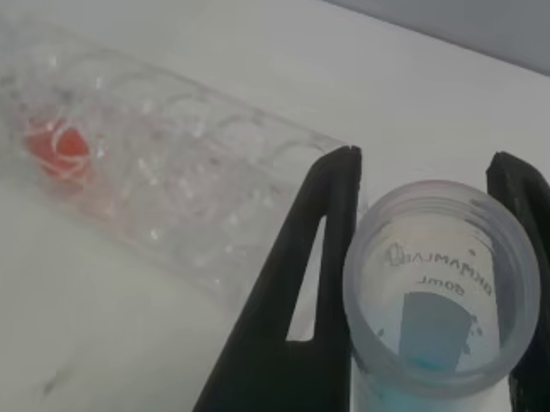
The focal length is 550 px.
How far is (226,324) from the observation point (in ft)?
1.021

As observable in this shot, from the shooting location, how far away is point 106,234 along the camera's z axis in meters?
0.359

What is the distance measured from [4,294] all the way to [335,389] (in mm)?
321

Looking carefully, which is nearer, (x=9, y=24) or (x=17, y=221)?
(x=17, y=221)

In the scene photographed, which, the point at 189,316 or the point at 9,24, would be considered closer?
the point at 189,316

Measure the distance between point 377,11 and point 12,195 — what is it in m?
0.294

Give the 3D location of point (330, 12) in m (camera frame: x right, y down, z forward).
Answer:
(0.047, -0.160, 0.453)

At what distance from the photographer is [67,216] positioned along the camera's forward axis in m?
0.372

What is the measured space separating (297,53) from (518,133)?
180mm

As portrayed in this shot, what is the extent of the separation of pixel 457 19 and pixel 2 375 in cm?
36.5

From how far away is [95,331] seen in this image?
1.060 feet

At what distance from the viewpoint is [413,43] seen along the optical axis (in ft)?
1.373

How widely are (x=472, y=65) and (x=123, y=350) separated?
11.94 inches

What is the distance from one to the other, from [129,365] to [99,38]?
0.287m

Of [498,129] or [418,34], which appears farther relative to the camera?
[418,34]

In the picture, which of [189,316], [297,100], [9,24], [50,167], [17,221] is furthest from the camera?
[9,24]

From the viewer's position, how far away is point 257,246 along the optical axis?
1.082 feet

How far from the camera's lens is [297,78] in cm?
41.5

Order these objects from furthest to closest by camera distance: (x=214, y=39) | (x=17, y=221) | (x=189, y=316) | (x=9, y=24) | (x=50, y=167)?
1. (x=9, y=24)
2. (x=214, y=39)
3. (x=17, y=221)
4. (x=50, y=167)
5. (x=189, y=316)

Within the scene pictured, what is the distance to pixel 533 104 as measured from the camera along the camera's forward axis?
36.5 centimetres

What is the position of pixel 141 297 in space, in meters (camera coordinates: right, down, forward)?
(-0.073, 0.052, 0.331)

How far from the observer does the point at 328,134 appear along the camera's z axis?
37.7cm

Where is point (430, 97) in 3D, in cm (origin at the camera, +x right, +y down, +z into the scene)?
(11.2, -7.8, 38.3)
